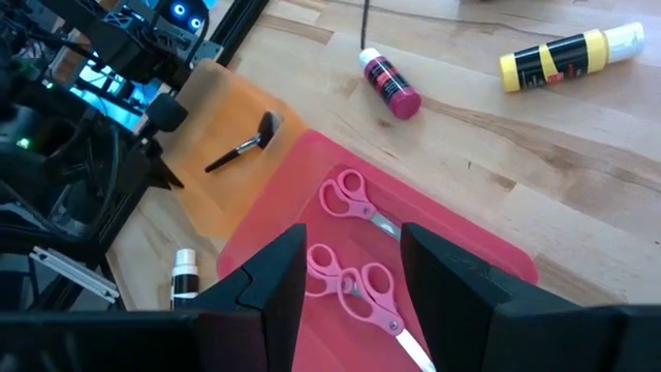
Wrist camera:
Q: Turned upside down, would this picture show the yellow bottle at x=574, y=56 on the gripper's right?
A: no
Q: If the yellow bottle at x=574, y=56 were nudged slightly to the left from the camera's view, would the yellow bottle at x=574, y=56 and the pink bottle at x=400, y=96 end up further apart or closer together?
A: closer together
